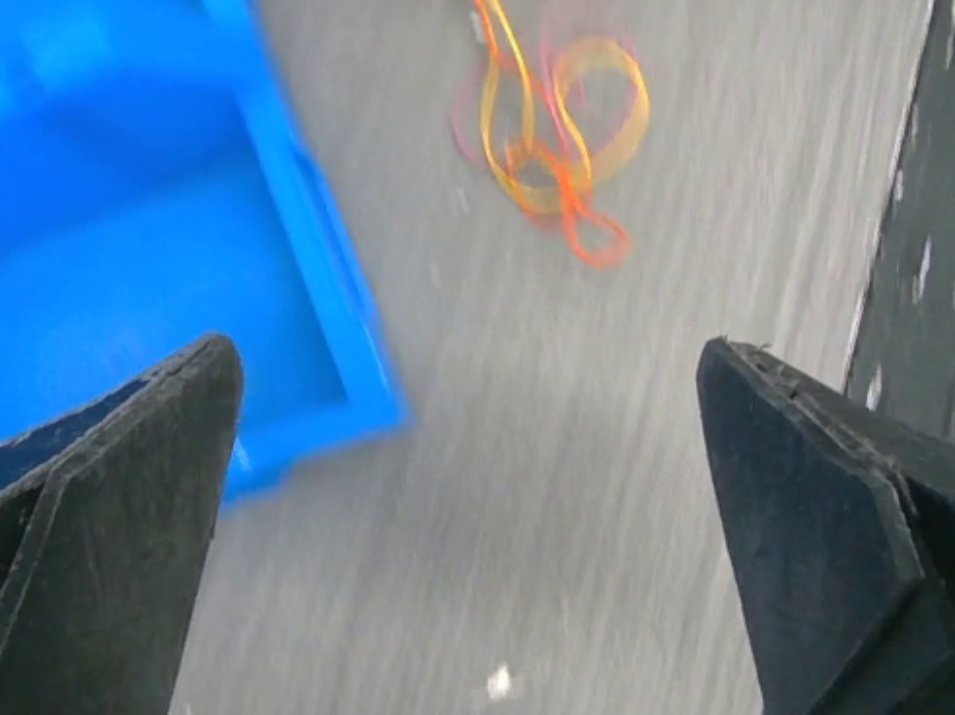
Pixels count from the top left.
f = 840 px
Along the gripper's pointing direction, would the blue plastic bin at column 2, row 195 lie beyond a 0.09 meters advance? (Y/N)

Y.

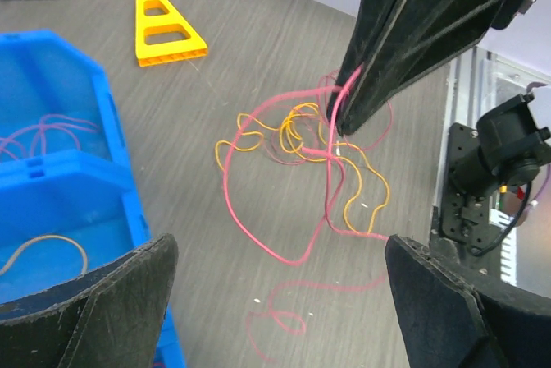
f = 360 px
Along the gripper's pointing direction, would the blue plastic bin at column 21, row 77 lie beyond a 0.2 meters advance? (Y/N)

Y.

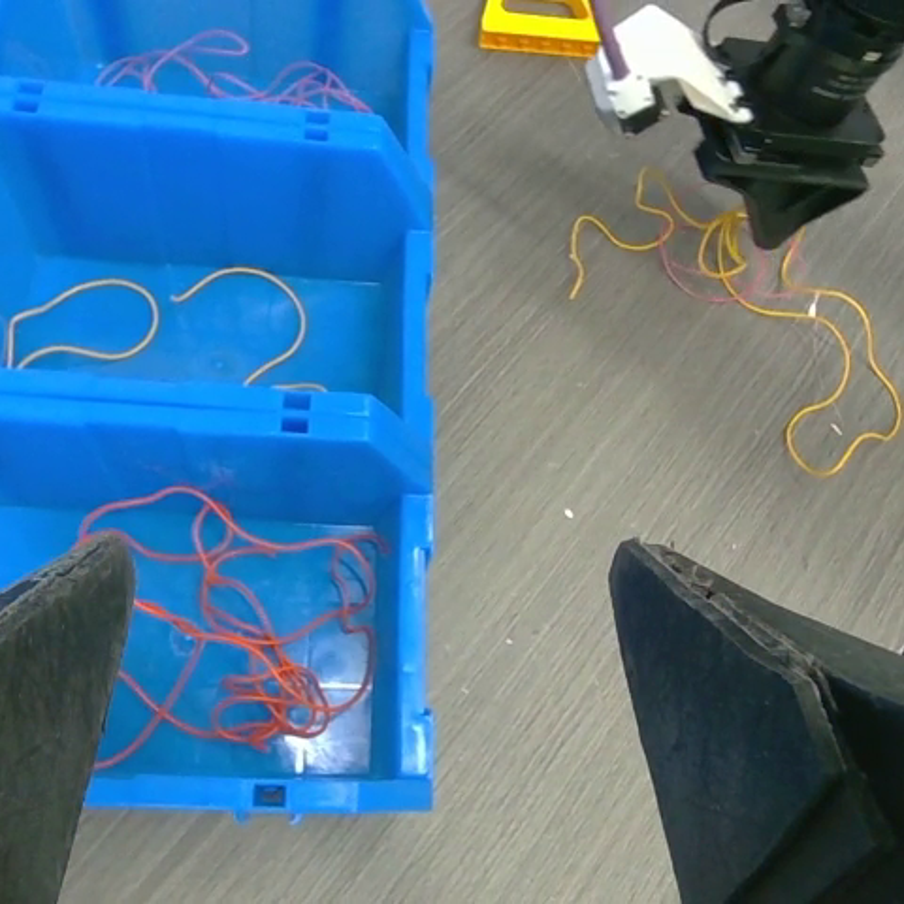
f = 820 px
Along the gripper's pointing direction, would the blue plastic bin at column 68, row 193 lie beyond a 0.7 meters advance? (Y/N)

N.

